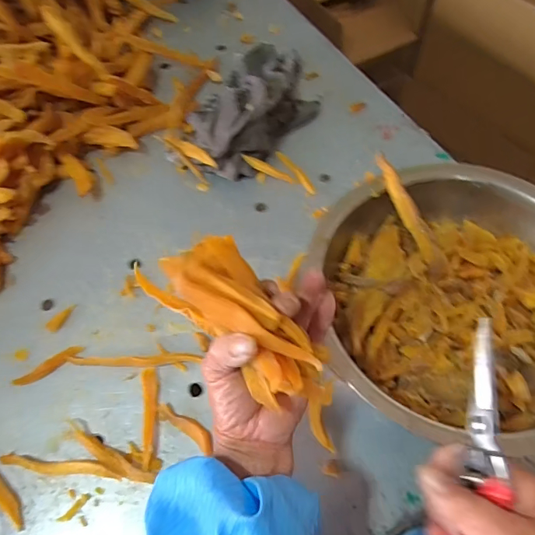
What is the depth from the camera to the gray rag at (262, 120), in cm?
60.6
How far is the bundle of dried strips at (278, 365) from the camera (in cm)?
29.8
